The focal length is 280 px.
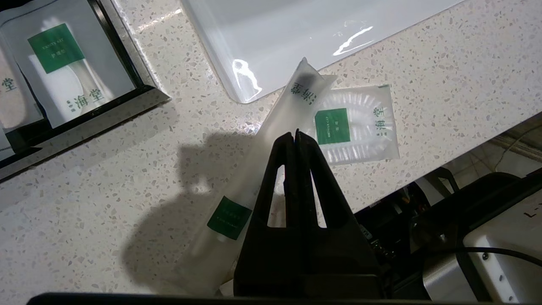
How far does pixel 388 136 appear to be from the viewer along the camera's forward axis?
0.248 metres

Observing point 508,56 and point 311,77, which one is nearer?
point 311,77

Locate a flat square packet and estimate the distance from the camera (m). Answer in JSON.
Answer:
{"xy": [361, 127], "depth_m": 0.246}

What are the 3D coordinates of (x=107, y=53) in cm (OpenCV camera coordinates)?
(-12.6, -7.6, 21.3)

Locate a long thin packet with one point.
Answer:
(271,139)

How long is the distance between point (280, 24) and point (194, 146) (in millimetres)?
132

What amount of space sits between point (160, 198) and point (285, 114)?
12.8 centimetres

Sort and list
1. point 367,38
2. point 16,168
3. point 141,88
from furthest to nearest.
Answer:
point 367,38
point 16,168
point 141,88

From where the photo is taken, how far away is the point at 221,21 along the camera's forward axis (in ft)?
0.804

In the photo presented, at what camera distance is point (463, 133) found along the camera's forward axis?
265 millimetres

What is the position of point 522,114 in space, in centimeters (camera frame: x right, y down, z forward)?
(24.9, -3.8, 27.2)

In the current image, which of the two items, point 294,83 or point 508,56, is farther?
point 508,56

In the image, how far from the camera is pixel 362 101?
9.79 inches

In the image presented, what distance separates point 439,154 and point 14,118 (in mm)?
357

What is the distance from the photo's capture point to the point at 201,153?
0.787 feet

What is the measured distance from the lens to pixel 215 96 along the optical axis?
0.244m

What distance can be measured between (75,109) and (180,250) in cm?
13.9

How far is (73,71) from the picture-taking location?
208 mm

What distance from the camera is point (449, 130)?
0.264 m
